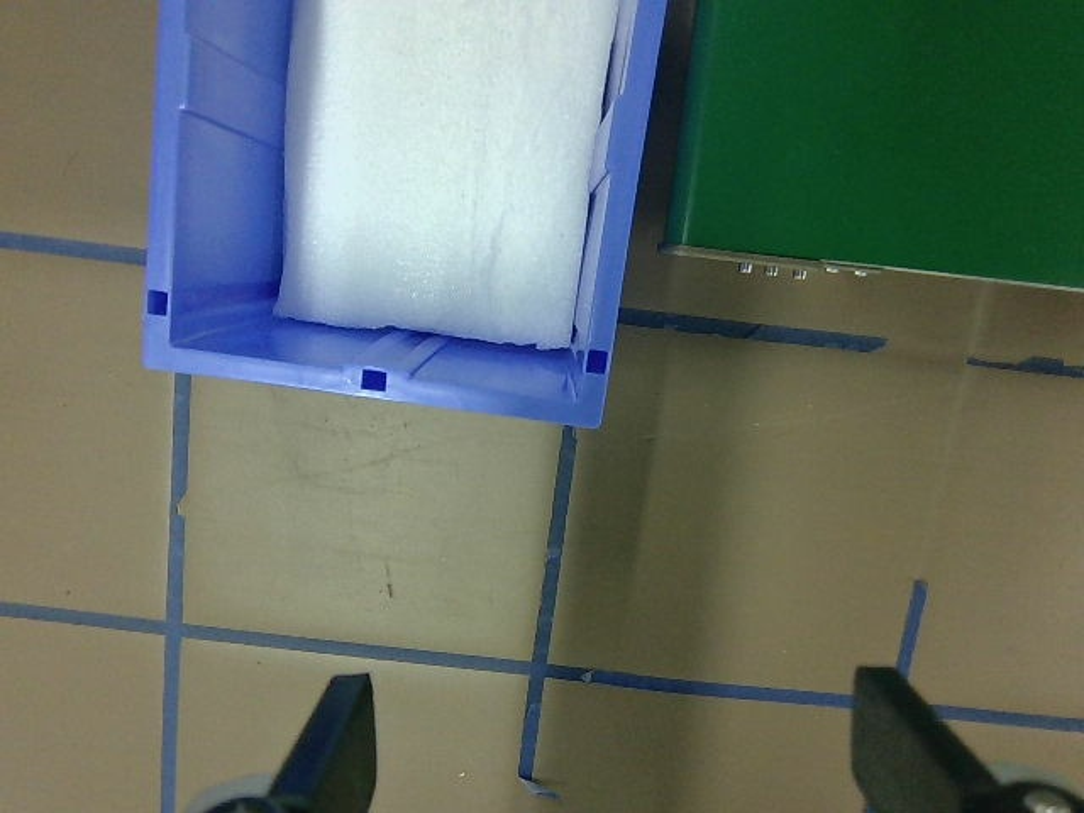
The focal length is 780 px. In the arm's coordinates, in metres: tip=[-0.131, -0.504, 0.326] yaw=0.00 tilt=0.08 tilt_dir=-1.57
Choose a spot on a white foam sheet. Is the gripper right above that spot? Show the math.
White foam sheet: at (442, 117)
Where the gripper would land: (566, 403)
Gap right in the image ~ -0.067 m
Gap up in the image ~ 0.161 m
Image right, in the arm's axes = (cos(yaw), sin(yaw)) = (cos(0.00), sin(0.00)) = (1.000, 0.000)
Image up, in the arm's axes = (-sin(yaw), cos(yaw)) = (0.000, 1.000)
Move = gap right * image right + gap up * image up = -0.067 * (1.000, 0.000) + 0.161 * (0.000, 1.000) = (-0.067, 0.161) m
New position = tip + move = (-0.131, -0.504) + (-0.067, 0.161) = (-0.198, -0.343) m
Distance to move = sqrt((-0.067)**2 + 0.161**2) = 0.174 m
Lined up (within 0.02 m)? 0.174 >= 0.02, so no
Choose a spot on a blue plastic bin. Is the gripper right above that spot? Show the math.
Blue plastic bin: at (215, 187)
Where the gripper would land: (566, 403)
Gap right in the image ~ -0.163 m
Gap up in the image ~ 0.120 m
Image right, in the arm's axes = (cos(yaw), sin(yaw)) = (cos(0.00), sin(0.00)) = (1.000, 0.000)
Image up, in the arm's axes = (-sin(yaw), cos(yaw)) = (0.000, 1.000)
Move = gap right * image right + gap up * image up = -0.163 * (1.000, 0.000) + 0.120 * (0.000, 1.000) = (-0.163, 0.120) m
New position = tip + move = (-0.131, -0.504) + (-0.163, 0.120) = (-0.294, -0.384) m
Distance to move = sqrt((-0.163)**2 + 0.120**2) = 0.202 m
Lined up (within 0.02 m)? 0.202 >= 0.02, so no
